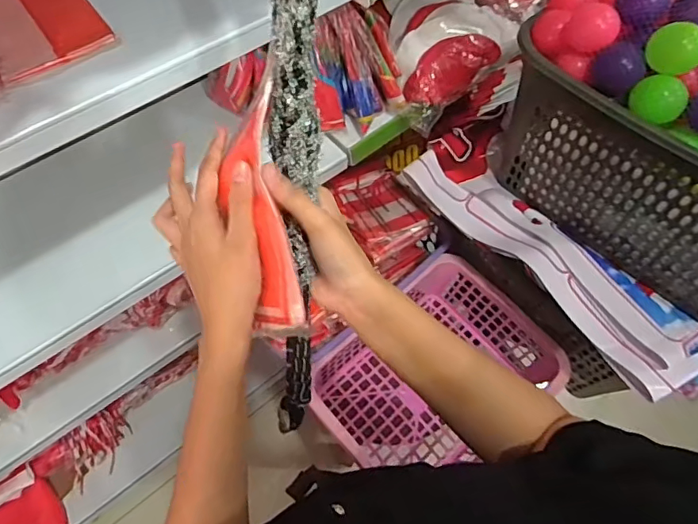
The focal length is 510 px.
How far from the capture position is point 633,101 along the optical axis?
671mm

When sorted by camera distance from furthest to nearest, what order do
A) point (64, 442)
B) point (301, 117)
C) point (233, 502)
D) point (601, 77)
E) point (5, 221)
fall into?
point (64, 442), point (5, 221), point (601, 77), point (233, 502), point (301, 117)

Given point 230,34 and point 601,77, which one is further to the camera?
point 601,77

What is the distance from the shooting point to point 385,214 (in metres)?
1.00

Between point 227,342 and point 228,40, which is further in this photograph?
point 228,40

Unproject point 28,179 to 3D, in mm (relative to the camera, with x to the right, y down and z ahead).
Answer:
(-543, -140, 803)

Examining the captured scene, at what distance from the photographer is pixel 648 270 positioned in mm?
811

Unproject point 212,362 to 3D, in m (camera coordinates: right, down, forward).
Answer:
(-0.100, 0.071, 0.371)

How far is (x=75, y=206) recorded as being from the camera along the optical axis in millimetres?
848

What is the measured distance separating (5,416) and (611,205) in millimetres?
1128

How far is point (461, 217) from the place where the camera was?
2.986 ft

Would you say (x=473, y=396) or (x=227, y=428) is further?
(x=473, y=396)

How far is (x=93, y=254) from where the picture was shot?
0.87 m

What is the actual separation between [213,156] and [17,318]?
2.047ft

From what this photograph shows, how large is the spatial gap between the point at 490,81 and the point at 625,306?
2.301 feet

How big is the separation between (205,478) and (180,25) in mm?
492

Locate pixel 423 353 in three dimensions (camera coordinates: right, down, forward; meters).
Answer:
(0.055, 0.069, 0.417)

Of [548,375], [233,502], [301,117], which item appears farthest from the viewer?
[548,375]

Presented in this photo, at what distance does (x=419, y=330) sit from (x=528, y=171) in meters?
0.56

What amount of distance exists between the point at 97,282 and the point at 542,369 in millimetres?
813

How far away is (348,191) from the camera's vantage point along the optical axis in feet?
3.45

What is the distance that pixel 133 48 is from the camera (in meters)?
0.54

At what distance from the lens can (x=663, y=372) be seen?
76.3 centimetres
